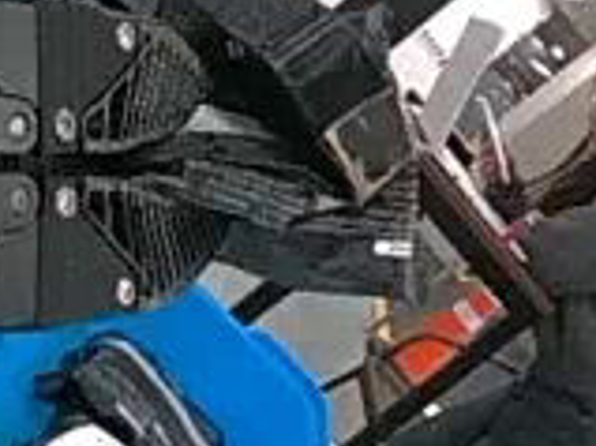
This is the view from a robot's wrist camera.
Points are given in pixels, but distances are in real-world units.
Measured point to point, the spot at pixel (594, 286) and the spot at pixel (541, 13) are 604 centimetres apart.
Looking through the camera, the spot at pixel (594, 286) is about 139 centimetres away.
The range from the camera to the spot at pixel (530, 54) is 692 centimetres.
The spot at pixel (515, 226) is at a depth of 145 centimetres.
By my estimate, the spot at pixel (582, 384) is 142 centimetres from the camera.
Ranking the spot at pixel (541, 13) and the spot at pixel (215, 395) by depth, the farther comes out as the spot at pixel (541, 13).
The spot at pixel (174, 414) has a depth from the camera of 53 centimetres.
